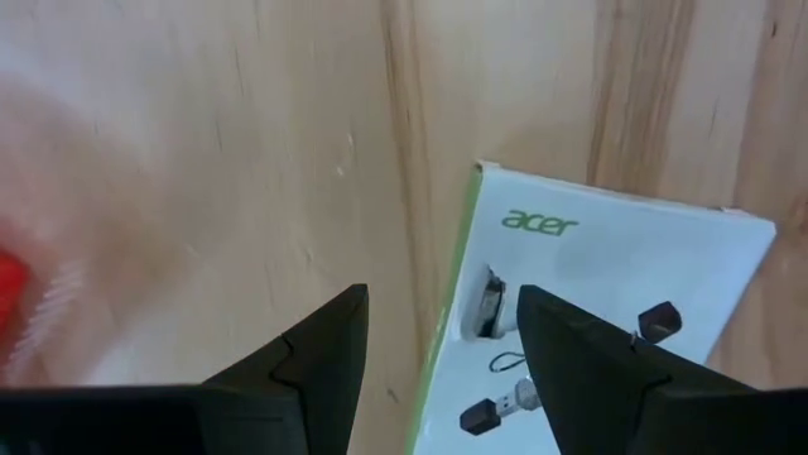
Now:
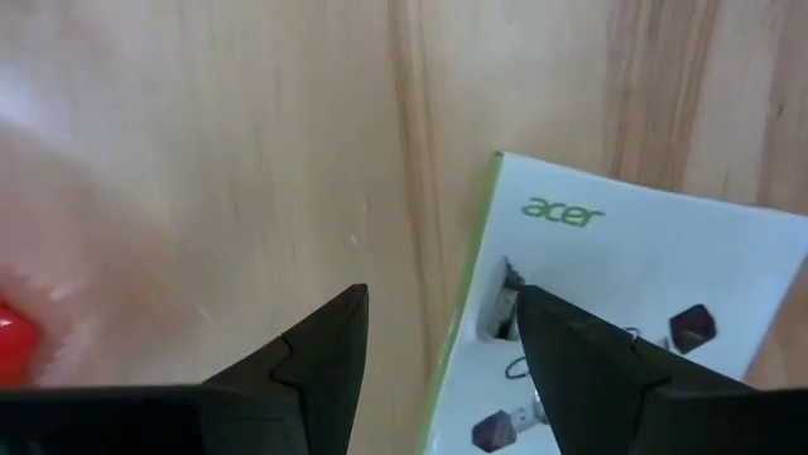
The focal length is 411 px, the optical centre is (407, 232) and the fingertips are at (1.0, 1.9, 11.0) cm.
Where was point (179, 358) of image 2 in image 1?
[172, 300]
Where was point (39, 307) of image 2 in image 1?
[28, 248]
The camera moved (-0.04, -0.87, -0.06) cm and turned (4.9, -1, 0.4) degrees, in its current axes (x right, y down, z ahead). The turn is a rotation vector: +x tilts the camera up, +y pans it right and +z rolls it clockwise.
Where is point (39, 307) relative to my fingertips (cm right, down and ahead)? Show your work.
Same point in image 1: (28, 248)
Lens distortion: small
Without the rotation = (28, 248) rotated by (-4.9, 1, -0.4) degrees = (39, 285)
Disparity in y = 285 - 307 = -22 px
Pixels from centre = 285 - 232 = 53 px
Depth = (focal length · move down - pixels from centre · move ahead) / disparity = (411 · (-0.87) - 53 · (-0.06)) / (-22) = (-357.57 - (-3.18)) / (-22) = -354.39 / (-22) = 16.1 cm
Right of the camera ≈ -14.6 cm
Down from the camera ≈ 3.0 cm
Offset = (right, down, depth) - fingertips = (-14.6, 3.0, 16.1) - (1.0, 1.9, 11.0) = (-15.6, 1.1, 5.1) cm
Is that point where the fingertips would close? no
